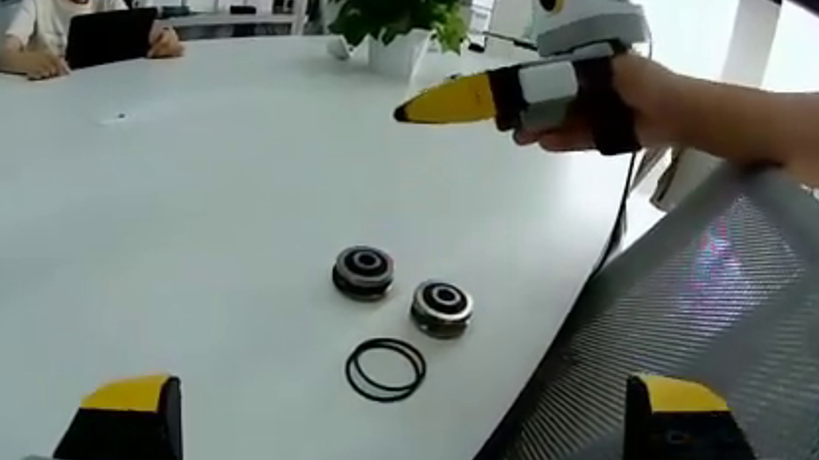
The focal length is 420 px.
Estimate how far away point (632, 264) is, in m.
0.33
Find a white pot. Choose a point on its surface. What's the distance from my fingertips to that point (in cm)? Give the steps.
Where the fingertips would meet: at (431, 388), depth ≈ 11.6 cm
White pot: at (394, 59), depth ≈ 94.5 cm
Ahead = object depth − fingertip depth = 94.5 − 11.6 = 82.9 cm
Right of the fingertips ≈ -6.2 cm
Down from the fingertips ≈ -37.5 cm
Total distance = √(ahead² + right² + down²) = √(82.9² + (-6.2)² + (-37.5)²) = 91.2 cm
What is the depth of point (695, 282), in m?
0.24
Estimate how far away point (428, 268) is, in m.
0.33
